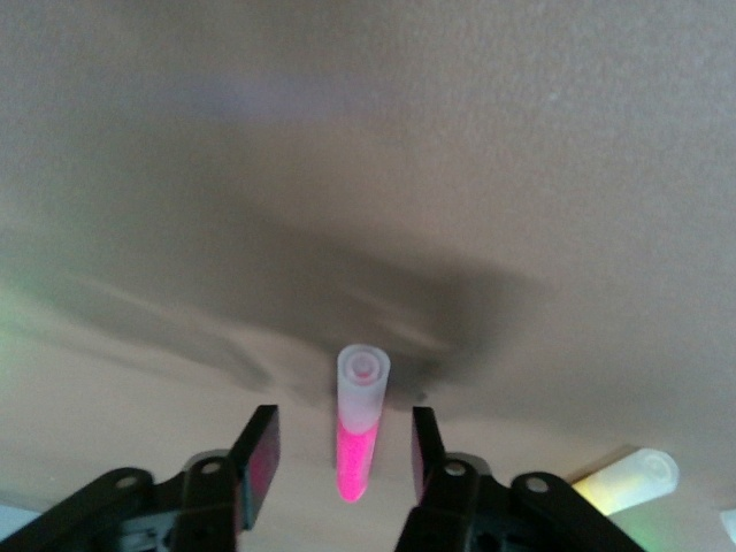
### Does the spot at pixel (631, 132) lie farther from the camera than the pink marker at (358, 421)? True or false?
False

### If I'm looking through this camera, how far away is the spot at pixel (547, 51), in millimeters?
Maybe 62 mm.

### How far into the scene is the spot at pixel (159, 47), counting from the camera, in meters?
The camera is 0.069 m from the spot at pixel (159, 47).

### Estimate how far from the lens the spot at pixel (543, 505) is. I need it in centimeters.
The camera is 10.0 cm from the spot at pixel (543, 505).

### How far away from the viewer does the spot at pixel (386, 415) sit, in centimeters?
Somewhere near 16.6 cm.

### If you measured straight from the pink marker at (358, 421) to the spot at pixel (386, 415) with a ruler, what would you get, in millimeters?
My estimate is 20 mm.

